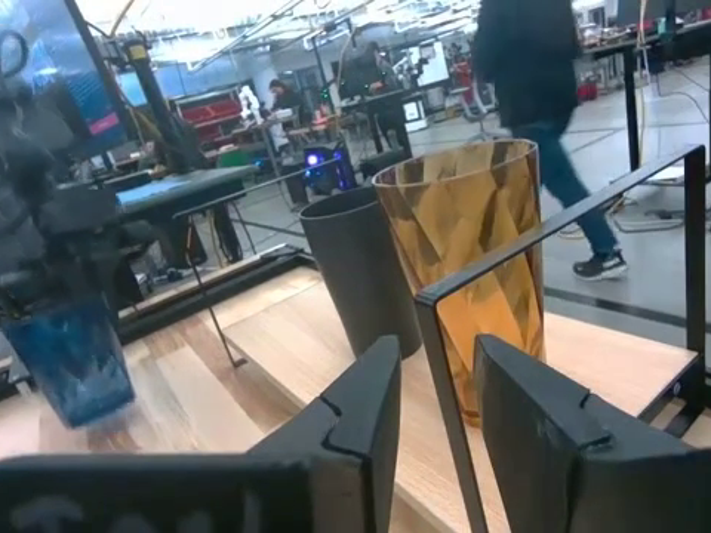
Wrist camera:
> In the wrist camera image, what side-to-side and up-down translation aligns the tool tip with the amber tumbler at (458, 194), in centimetres?
2.2 to the right / 0.8 up
> How far apart are the fingertips and the black cup at (344, 221), in centimetres?
24.1
> How far away does the amber tumbler at (458, 194) sit from the point where this was shot, in centimetres?
23.2
